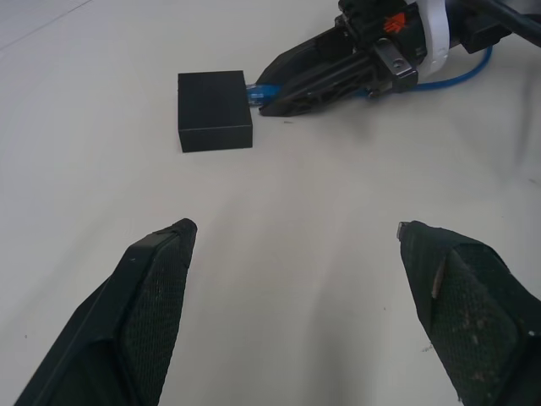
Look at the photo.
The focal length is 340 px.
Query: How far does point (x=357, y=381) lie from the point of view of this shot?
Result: Approximately 13.6 centimeters.
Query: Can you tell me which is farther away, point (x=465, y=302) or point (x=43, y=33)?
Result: I think point (x=43, y=33).
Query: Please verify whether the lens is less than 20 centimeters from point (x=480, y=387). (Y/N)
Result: Y
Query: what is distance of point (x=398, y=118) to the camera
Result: Estimated at 22.6 centimeters.
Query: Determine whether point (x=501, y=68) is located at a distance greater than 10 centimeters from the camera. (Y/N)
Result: Y
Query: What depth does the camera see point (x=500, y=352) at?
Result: I'd say 6.0 centimeters.
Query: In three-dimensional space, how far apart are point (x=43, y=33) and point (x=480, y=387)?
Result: 34.0 centimeters
